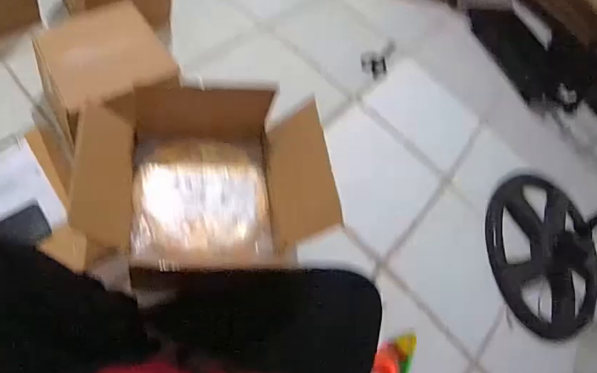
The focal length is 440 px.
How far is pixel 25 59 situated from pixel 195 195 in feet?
1.812

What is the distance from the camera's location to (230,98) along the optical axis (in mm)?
1548

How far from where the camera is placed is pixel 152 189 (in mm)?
636

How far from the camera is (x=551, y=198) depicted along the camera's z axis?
1.072 meters

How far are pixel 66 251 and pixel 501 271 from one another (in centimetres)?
90.2

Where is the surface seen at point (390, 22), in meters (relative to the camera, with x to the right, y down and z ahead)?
(0.313, -0.502, 1.308)

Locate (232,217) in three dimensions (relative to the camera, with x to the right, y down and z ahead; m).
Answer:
(-0.098, 0.047, 0.653)

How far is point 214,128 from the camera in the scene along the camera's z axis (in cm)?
151.1

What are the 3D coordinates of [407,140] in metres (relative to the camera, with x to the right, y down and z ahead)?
(0.262, -0.104, 1.021)

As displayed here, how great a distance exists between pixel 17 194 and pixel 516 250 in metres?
1.079

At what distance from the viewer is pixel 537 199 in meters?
1.052

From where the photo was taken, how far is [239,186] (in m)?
0.687

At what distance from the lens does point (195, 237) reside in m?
0.618

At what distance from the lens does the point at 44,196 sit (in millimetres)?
706

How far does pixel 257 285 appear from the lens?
0.602 m

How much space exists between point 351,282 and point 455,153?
1.841 feet
